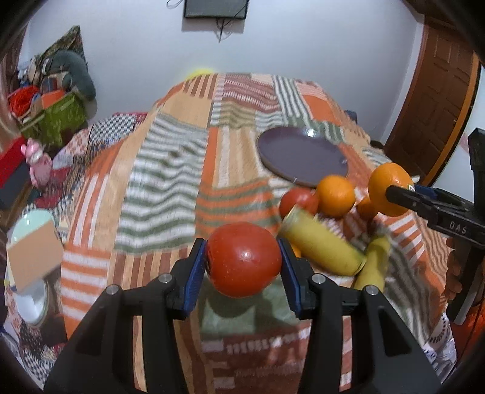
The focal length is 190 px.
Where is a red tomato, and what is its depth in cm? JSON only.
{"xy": [243, 252], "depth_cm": 9.1}
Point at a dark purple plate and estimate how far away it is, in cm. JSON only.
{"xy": [299, 155], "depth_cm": 35.8}
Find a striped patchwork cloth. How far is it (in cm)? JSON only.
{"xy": [189, 173], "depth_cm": 27.9}
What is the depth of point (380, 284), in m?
0.141
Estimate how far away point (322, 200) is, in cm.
24.1
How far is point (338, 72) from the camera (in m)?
1.158
